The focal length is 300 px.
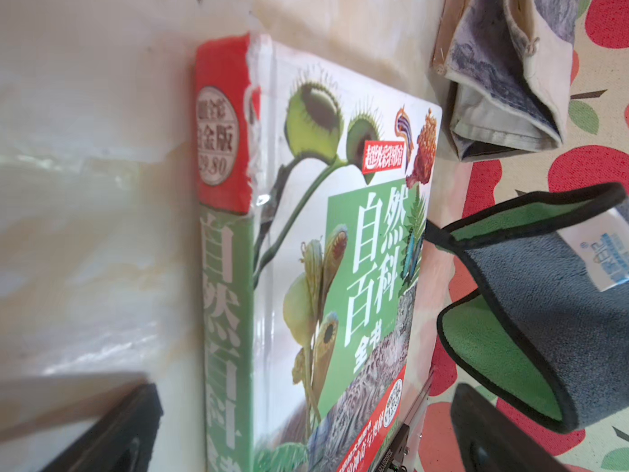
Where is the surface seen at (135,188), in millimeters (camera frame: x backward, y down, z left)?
(-79, -12, 48)

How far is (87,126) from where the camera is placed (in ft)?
0.22

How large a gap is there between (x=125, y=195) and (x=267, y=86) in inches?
1.79

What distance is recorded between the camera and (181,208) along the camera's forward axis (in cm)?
9.2

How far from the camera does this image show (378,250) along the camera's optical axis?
0.530 feet

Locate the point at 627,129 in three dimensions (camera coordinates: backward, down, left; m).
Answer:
(-0.510, -0.164, -0.512)

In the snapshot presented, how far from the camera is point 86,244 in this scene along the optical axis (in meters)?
0.07

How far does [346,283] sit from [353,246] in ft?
0.05

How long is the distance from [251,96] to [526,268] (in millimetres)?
184

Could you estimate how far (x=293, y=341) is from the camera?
0.11 m

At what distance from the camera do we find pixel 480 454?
0.09 meters

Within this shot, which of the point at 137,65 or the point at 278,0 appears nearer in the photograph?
the point at 137,65

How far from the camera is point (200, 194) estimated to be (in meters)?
0.09

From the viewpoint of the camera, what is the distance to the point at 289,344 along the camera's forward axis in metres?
0.11

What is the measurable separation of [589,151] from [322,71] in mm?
654

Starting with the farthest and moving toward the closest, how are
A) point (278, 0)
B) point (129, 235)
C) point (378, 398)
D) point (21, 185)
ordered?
point (378, 398)
point (278, 0)
point (129, 235)
point (21, 185)

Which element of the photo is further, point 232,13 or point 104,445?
point 232,13

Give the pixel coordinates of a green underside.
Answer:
(500, 355)
